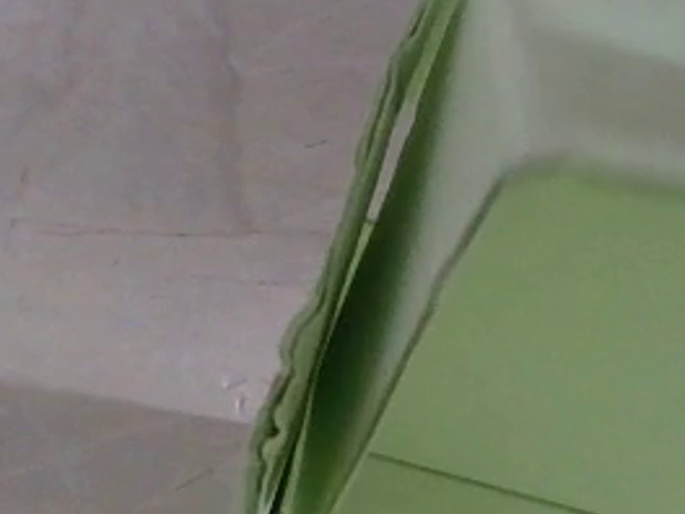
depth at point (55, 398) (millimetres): 158
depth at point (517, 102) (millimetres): 72
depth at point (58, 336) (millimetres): 165
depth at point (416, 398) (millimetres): 91
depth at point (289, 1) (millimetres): 219
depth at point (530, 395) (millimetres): 89
